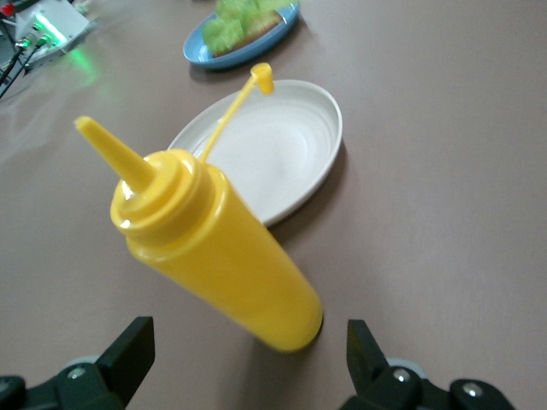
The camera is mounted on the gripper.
- the mustard bottle horizontal side vs hand: Left.
- the mustard bottle distance from viewpoint: 11 cm.
- in-hand camera vertical offset from the gripper axis to the mustard bottle: Up 6 cm.
